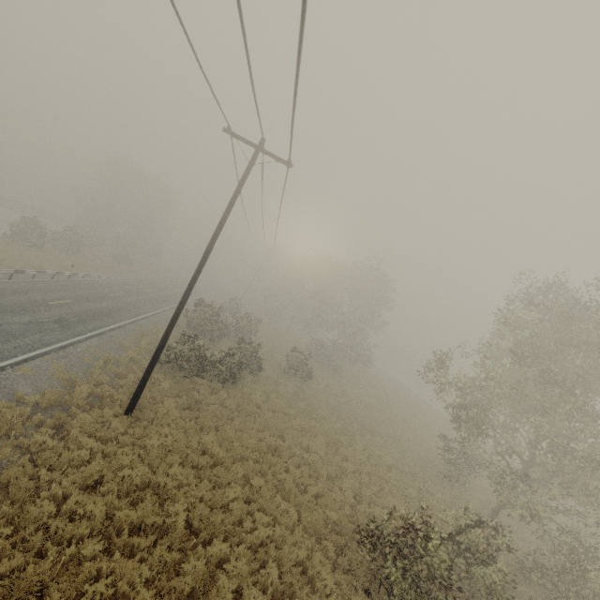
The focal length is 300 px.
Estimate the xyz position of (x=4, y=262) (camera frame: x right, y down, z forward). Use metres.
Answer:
(-22.01, -2.76, 22.33)

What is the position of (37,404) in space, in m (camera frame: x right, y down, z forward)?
(-9.16, 3.66, 10.49)

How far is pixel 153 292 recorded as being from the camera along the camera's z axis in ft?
114

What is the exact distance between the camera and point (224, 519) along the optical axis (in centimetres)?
894

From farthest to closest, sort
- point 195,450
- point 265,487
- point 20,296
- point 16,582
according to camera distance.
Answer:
point 20,296
point 195,450
point 265,487
point 16,582

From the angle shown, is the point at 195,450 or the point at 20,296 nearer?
the point at 195,450

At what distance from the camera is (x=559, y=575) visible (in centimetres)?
1194

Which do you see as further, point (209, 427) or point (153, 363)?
point (209, 427)

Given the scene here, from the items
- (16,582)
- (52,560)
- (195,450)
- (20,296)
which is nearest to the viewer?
(16,582)

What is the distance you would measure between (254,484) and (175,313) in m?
7.14

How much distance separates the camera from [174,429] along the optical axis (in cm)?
1226

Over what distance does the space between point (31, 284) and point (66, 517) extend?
19.4m

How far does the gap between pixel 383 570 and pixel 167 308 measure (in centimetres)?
2802

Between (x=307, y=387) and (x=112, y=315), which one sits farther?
(x=307, y=387)

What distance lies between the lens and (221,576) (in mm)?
7297

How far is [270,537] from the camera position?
9.66 metres

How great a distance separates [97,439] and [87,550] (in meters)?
4.37

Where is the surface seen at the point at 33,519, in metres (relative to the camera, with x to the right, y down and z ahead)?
(-5.91, 4.87, 6.65)

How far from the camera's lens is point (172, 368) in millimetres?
17844

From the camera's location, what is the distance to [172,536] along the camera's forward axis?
8.16 meters
